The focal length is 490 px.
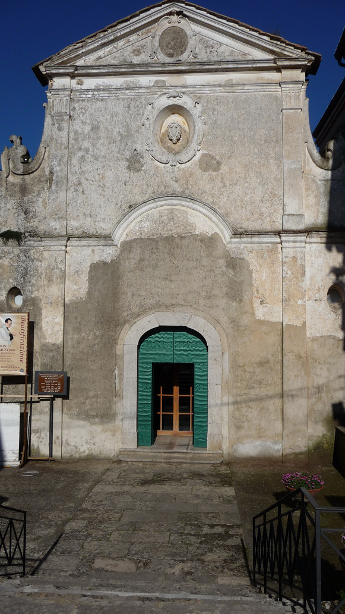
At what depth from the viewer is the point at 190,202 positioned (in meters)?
10.6

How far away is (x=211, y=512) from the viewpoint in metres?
7.86

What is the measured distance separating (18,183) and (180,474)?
23.5 feet

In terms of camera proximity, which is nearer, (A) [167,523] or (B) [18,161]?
(A) [167,523]

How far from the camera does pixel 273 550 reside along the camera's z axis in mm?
6163

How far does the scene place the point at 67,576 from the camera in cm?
596

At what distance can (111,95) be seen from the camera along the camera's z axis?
431 inches

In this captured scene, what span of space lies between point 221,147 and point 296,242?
2.63 meters

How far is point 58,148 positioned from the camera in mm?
10983

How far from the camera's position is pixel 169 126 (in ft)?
35.8

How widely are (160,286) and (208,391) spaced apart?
246 cm

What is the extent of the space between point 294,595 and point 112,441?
5.78 m

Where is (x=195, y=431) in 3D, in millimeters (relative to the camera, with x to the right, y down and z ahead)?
(484, 2658, 10604)

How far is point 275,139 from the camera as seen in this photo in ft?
34.7

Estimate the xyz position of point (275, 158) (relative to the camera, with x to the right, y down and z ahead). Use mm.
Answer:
(2217, -3185, 10552)

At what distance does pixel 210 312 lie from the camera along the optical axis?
10.5 metres

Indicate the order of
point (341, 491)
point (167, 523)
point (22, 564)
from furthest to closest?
1. point (341, 491)
2. point (167, 523)
3. point (22, 564)

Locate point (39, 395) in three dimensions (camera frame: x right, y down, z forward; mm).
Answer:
(-2816, 1873, 10485)

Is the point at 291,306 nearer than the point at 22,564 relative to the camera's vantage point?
No

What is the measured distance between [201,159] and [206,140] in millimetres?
439

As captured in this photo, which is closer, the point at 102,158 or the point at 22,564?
the point at 22,564

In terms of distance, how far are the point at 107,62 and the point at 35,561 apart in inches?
390

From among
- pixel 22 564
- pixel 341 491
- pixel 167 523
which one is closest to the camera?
pixel 22 564
